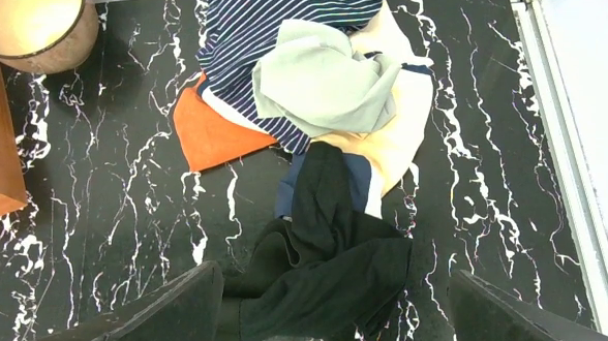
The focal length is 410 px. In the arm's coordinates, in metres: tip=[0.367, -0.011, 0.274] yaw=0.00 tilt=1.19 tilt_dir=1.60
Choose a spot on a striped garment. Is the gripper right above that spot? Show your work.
Striped garment: pixel (264, 27)
Spot straight below the gripper: (349, 330)
Offset right in the picture: about -0.079 m
Offset up in the picture: about 0.288 m
Picture right, in the arm's axes = (cos(yaw), sin(yaw)) = (cos(0.00), sin(0.00)) = (1.000, 0.000)
Picture up, in the arm's axes = (-sin(yaw), cos(yaw)) = (0.000, 1.000)
Move = offset right * picture right + offset up * picture up = -0.079 * (1.000, 0.000) + 0.288 * (0.000, 1.000) = (-0.079, 0.288) m
Target = tip + move = (0.367, -0.011) + (-0.079, 0.288) = (0.288, 0.277) m
Distance to move = sqrt((-0.079)^2 + 0.288^2) = 0.299 m
Lined up (within 0.02 m)? 0.299 >= 0.02, so no
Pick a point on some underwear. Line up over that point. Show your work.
Underwear: pixel (322, 83)
Spot straight below the gripper: (349, 330)
Offset right in the picture: about -0.020 m
Offset up in the picture: about 0.213 m
Picture right, in the arm's axes = (cos(yaw), sin(yaw)) = (cos(0.00), sin(0.00)) = (1.000, 0.000)
Picture up, in the arm's axes = (-sin(yaw), cos(yaw)) = (0.000, 1.000)
Move = offset right * picture right + offset up * picture up = -0.020 * (1.000, 0.000) + 0.213 * (0.000, 1.000) = (-0.020, 0.213) m
Target = tip + move = (0.367, -0.011) + (-0.020, 0.213) = (0.347, 0.202) m
Distance to move = sqrt((-0.020)^2 + 0.213^2) = 0.214 m
Lined up before the move (within 0.02 m)? 0.214 >= 0.02, so no
